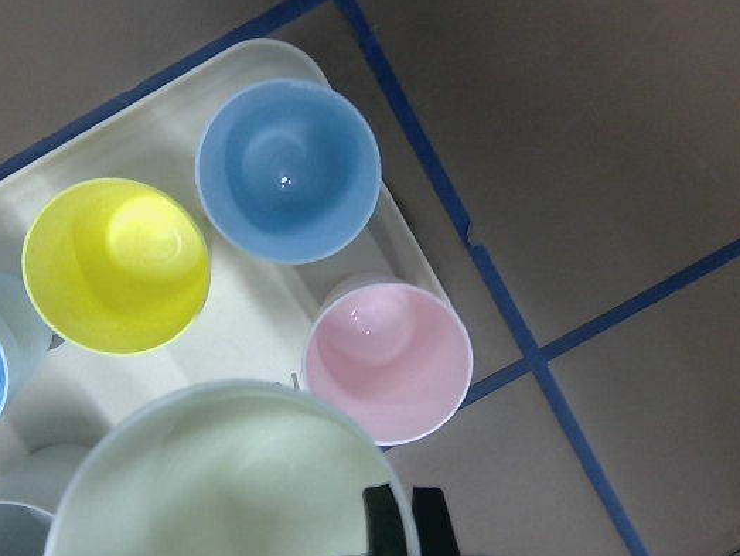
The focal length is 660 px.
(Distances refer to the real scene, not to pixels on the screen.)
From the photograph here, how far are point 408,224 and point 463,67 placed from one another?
88 mm

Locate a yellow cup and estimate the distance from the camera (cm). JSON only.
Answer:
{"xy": [116, 266], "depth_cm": 34.6}

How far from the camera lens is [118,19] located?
1.082ft

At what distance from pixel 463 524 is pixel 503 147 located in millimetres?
228

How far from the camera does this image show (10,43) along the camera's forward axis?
32.6 cm

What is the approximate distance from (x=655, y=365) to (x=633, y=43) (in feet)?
0.614

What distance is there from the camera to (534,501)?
40.8 cm

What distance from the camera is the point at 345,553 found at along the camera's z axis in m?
0.193

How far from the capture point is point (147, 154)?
338 millimetres

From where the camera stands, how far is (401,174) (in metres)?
0.361

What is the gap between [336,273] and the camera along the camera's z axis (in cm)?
36.3

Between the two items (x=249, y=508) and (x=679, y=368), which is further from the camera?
(x=679, y=368)

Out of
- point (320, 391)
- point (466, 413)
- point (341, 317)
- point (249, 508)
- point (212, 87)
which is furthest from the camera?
point (466, 413)

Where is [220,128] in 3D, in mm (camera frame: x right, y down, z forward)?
(-64, -64, 280)

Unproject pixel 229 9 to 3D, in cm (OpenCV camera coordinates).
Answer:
(-7.1, -13.7, 33.5)

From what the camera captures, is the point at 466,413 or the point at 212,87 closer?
the point at 212,87

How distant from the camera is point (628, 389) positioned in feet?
1.319

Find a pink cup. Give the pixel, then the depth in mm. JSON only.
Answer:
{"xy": [388, 361], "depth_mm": 363}

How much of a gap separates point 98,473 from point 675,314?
34.5cm

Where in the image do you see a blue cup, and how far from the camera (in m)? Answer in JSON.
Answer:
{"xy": [286, 169], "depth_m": 0.350}
